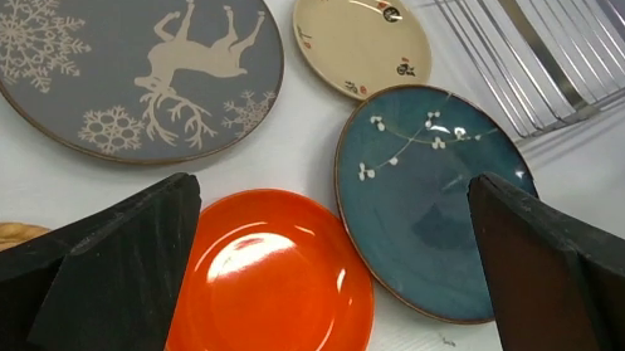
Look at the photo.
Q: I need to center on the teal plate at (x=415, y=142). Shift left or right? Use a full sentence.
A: Relative to the gripper, the teal plate at (x=415, y=142) is on the right.
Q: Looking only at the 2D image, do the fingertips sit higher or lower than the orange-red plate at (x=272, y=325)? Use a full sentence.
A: The fingertips are higher in the 2D image.
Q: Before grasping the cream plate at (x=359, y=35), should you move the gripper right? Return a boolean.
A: true
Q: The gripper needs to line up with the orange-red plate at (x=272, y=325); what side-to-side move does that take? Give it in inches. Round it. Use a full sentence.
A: To line the gripper up with the orange-red plate at (x=272, y=325), it needs to move 2in to the left.
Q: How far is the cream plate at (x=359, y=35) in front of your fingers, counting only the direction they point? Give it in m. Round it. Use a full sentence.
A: Moving straight along its axis, the tool tip reaches the level of the cream plate at (x=359, y=35) after 0.30m.
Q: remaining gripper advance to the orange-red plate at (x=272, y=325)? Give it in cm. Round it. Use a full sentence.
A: In the gripper's forward direction, the gap from the tips to the orange-red plate at (x=272, y=325) measures 2cm.
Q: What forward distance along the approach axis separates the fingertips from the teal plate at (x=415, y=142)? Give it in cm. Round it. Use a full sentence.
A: The forward offset of the teal plate at (x=415, y=142) from the gripper's fingertips along the gripper's axis is 19cm.
